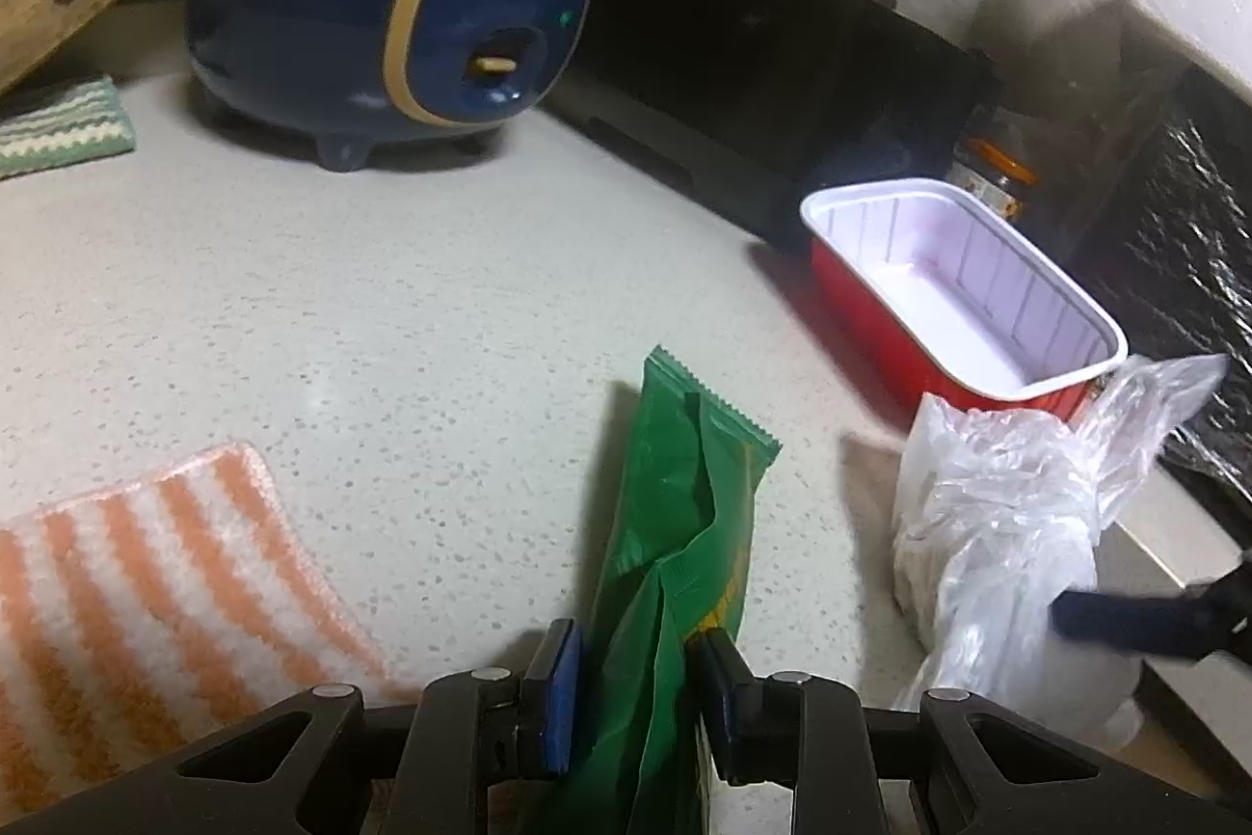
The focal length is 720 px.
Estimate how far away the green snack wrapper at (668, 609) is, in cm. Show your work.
Actual size ≈ 3.4 cm
Edge pixels: (596, 592), (738, 627)
Size in the image = √((738 − 596)² + (627 − 592)²) = 146 px
Depth = focal length × actual size / size in the image = 720 × 3.4 / 146 = 16.8 cm
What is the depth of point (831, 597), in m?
0.223
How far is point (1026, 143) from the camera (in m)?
0.553
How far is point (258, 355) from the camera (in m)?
0.209
